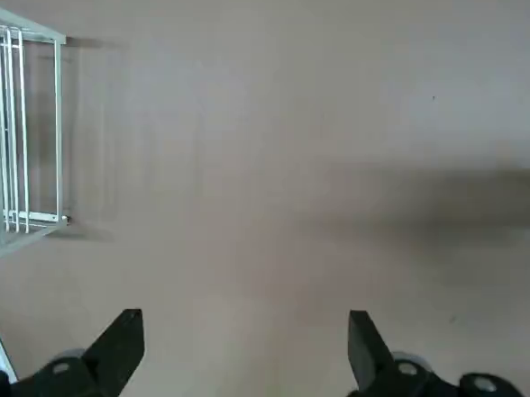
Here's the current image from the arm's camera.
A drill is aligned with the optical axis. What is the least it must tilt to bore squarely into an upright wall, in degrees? 78°
